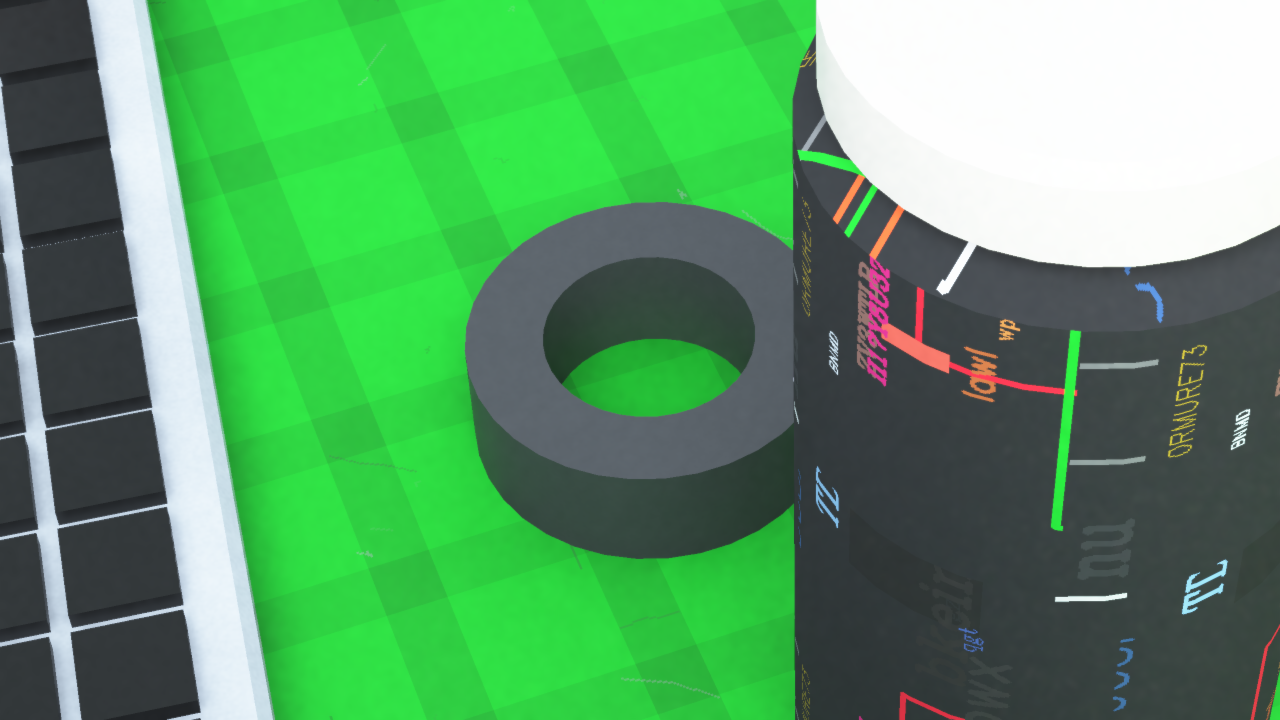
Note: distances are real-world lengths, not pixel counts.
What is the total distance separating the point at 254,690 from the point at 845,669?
0.09 m

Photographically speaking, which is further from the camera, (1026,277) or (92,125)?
(92,125)

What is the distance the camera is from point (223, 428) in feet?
1.55

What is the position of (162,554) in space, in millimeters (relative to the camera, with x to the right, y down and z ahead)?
(-68, 28, 435)

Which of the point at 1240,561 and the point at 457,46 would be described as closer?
the point at 1240,561

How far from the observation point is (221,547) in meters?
0.44

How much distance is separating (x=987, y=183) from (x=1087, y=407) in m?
0.03

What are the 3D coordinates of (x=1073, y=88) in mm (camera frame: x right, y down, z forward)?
(44, -27, 305)

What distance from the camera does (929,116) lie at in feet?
1.00

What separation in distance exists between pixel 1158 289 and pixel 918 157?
1.12 inches

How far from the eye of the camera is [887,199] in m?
0.32

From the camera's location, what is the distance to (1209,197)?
0.30 m

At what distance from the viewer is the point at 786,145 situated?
50.9cm

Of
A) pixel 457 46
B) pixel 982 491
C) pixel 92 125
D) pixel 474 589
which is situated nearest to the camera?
pixel 982 491

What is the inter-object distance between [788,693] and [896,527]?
0.306 feet

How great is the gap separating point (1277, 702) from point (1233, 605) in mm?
81

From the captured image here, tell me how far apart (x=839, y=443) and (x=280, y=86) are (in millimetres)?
203

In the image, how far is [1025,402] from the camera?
321mm

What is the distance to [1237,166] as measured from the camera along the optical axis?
0.983ft

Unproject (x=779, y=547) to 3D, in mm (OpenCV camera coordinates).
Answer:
(21, 28, 454)

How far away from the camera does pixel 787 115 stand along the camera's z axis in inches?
20.21

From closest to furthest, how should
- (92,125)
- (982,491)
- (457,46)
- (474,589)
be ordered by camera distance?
(982,491)
(474,589)
(92,125)
(457,46)

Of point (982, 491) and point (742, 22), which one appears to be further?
point (742, 22)
